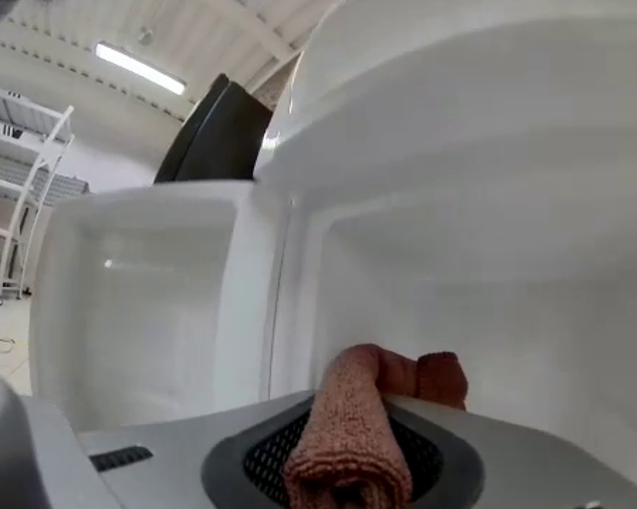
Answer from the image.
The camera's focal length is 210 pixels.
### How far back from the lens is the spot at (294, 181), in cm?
Roughly 14 centimeters

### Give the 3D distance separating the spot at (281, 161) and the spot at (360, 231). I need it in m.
Roughly 0.07 meters

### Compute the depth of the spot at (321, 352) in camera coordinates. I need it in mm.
Roughly 117 millimeters

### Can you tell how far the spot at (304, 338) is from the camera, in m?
Roughly 0.12 meters

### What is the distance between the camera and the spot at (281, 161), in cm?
Roughly 13 centimeters

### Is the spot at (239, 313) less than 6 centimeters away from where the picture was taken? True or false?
False

